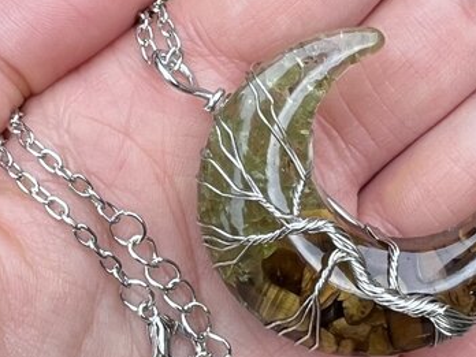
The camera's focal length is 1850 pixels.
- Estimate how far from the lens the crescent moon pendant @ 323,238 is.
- Close to 25.1 cm.
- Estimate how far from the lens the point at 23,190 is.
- Close to 25.0 cm.
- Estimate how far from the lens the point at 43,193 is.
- Close to 24.9 cm.
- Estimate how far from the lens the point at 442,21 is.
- Close to 26.3 cm.
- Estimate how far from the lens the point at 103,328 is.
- Close to 25.0 cm.
